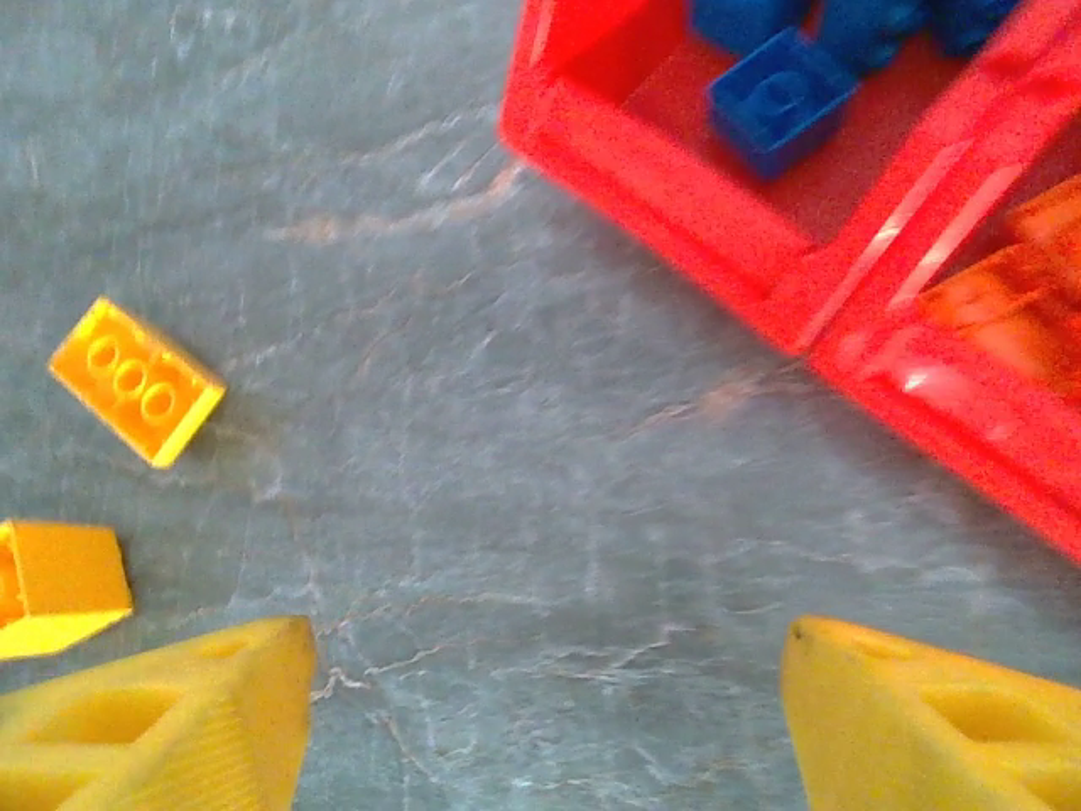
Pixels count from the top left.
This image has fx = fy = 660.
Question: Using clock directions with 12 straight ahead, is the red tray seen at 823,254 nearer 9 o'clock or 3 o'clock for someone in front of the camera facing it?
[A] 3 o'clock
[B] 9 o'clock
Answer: B

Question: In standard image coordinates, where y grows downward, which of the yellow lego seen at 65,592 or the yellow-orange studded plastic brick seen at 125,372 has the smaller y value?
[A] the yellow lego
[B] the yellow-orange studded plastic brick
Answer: B

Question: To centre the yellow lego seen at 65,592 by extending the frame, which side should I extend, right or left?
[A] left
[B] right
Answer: A

